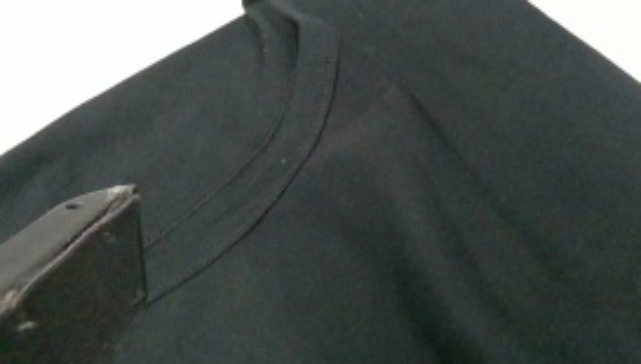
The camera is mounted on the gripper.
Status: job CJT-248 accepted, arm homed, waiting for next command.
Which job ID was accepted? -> CJT-248
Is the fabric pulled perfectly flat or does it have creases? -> It has some soft creases, mostly on the right side.
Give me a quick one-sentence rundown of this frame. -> A close-up of a dark garment with a stitched neckline against a white background, with a worn dark gripper finger at the lower left.
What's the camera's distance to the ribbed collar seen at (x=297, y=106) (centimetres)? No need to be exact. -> about 23 cm
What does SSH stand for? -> Secure Shell
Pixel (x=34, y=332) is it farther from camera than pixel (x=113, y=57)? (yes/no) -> no
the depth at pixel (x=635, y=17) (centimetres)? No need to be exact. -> about 22 cm
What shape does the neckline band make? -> It makes a curved arc.
